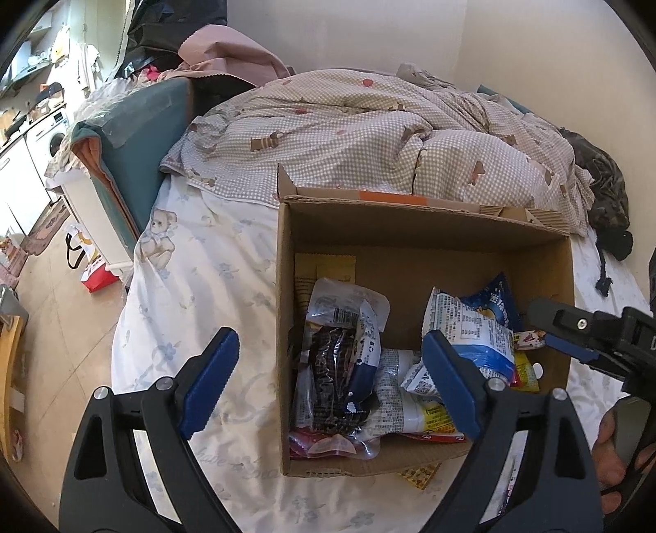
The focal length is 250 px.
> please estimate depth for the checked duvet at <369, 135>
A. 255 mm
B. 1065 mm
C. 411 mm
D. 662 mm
C
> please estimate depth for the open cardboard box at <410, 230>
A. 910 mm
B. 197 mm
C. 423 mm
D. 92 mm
B
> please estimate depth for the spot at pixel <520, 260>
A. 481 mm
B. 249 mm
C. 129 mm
B
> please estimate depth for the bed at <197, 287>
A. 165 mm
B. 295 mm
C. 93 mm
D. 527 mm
B
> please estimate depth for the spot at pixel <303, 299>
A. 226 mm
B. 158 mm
A
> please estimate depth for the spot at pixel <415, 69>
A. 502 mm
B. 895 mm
B
